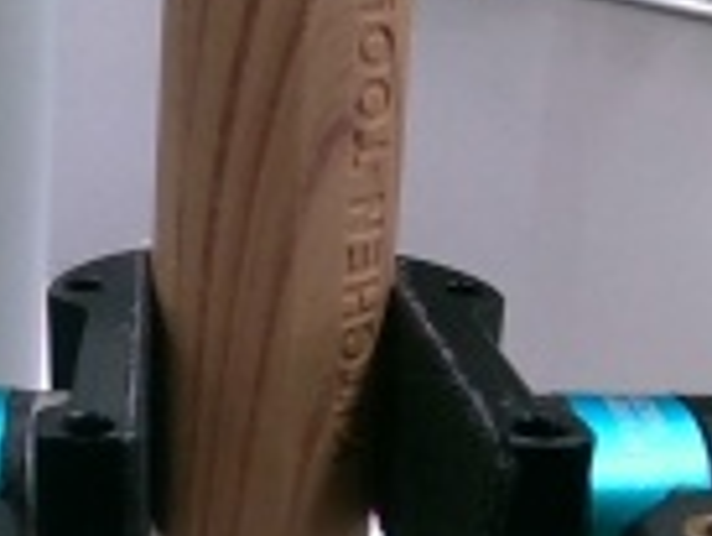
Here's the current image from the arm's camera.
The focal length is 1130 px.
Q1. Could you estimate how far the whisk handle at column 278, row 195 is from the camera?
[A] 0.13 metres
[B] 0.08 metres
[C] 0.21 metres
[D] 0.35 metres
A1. [B]

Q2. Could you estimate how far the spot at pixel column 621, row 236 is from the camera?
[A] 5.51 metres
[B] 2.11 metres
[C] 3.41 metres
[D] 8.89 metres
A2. [B]

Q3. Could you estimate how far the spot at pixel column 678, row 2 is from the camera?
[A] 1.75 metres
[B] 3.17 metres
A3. [B]

